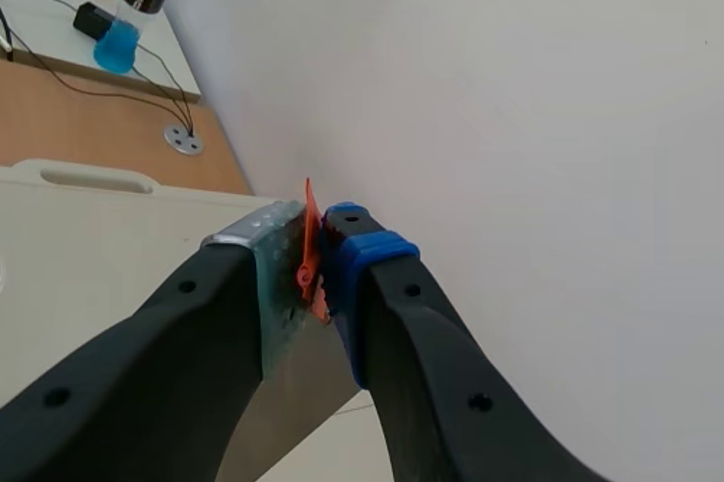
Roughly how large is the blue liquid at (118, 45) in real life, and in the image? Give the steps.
Real size ~ 9.1 cm
Edges: (107, 69), (129, 24)
Size in pixels = sqrt((129 - 107)**2 + (69 - 24)**2) = 50 px
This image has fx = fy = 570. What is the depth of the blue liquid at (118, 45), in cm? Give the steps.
Depth = focal length * real size / size in pixels = 570 * 9.1 / 50 = 103.7 cm
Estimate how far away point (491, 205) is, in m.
0.702
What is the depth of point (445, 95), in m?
0.759
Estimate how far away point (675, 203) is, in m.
0.562
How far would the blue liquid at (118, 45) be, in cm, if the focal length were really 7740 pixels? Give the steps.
Depth = focal length * real size / size in pixels = 7740 * 9.1 / 50 = 1408.7 cm
